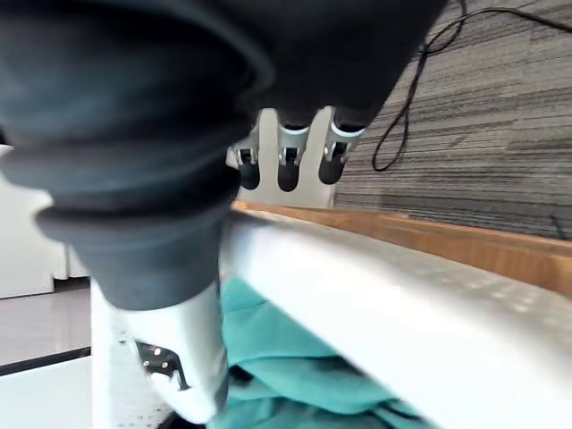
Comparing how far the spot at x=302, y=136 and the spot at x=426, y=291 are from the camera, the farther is the spot at x=302, y=136.
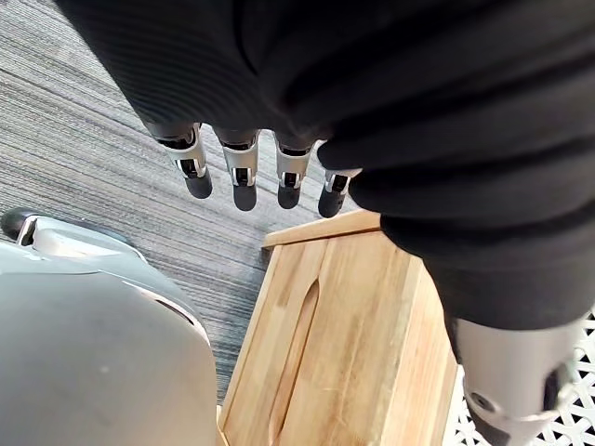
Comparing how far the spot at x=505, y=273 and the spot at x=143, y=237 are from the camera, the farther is the spot at x=143, y=237.
